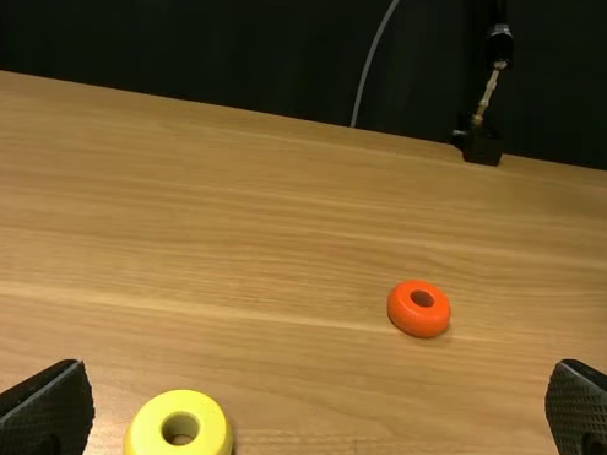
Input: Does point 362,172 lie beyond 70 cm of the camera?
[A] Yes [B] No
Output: B
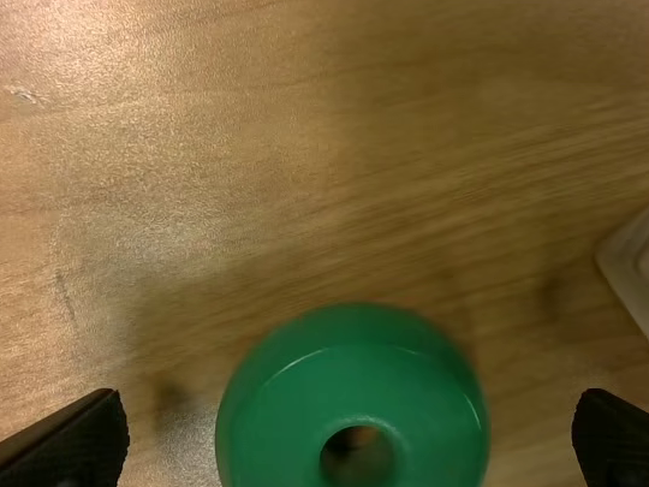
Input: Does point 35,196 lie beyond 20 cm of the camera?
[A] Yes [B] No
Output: B
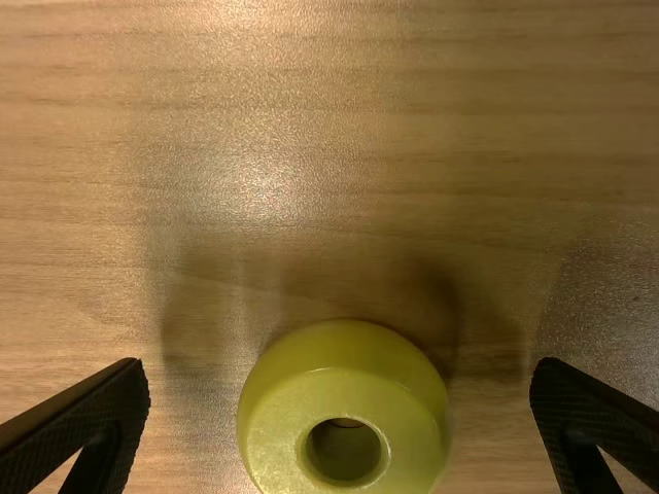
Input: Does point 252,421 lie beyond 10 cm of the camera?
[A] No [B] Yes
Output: A
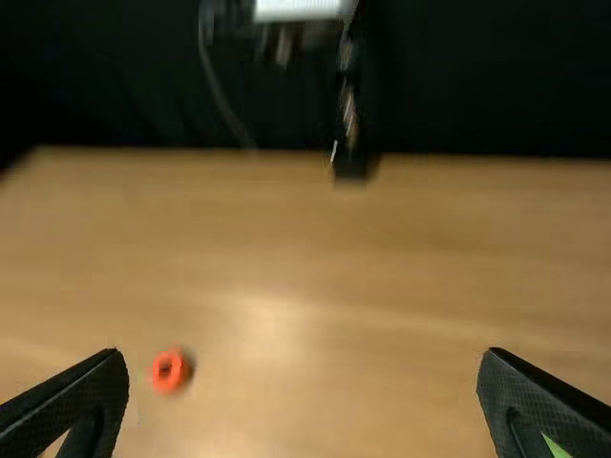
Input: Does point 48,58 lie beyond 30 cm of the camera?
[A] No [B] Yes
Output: B
